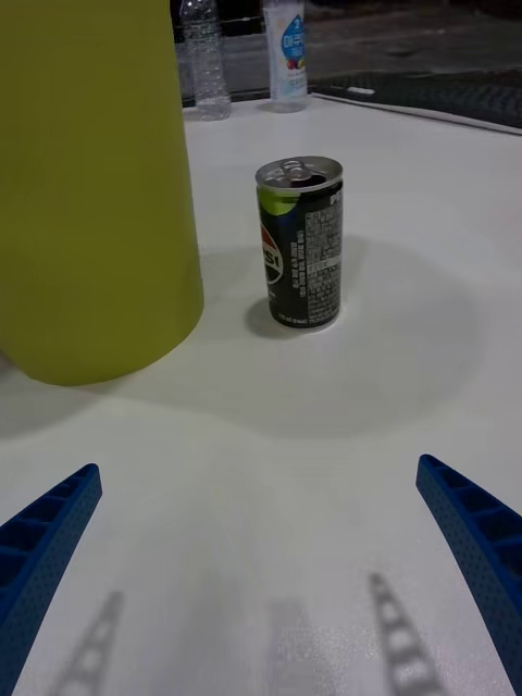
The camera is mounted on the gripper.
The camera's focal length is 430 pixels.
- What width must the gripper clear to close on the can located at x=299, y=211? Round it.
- 0.05 meters
